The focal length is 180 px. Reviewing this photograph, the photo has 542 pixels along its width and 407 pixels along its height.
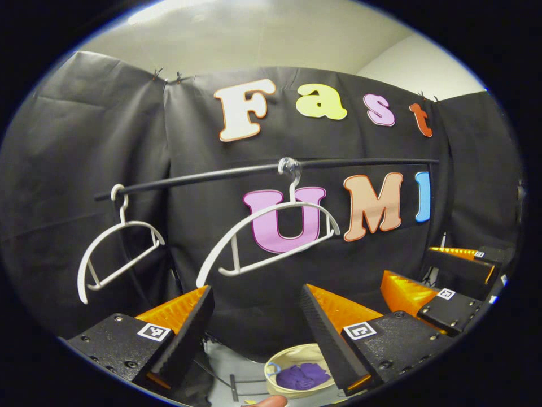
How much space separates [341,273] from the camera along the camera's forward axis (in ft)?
2.192

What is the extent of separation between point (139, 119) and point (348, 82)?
0.945m

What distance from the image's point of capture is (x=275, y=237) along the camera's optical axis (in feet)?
2.178

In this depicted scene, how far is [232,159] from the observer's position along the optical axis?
2.100ft

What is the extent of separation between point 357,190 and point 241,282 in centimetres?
60.3

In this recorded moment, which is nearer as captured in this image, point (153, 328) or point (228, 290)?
point (153, 328)

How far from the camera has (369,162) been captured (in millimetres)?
326

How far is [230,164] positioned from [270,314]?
72.2cm

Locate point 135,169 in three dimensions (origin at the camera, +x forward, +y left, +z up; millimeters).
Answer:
(454, 436, 130)

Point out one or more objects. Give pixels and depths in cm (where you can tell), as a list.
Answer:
- purple clothes (302, 376)
- black rod (213, 176): 28.2 cm
- round cream laundry hamper (292, 353)

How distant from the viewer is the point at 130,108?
409 mm

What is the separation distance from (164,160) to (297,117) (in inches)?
21.70

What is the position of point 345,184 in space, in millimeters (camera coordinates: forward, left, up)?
(620, -273, 79)

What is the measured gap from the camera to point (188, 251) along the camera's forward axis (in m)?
0.615

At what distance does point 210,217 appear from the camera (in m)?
0.634

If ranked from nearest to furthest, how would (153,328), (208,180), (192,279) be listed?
(153,328) → (208,180) → (192,279)

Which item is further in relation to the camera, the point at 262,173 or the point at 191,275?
the point at 191,275

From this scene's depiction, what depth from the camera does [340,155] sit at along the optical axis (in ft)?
2.124
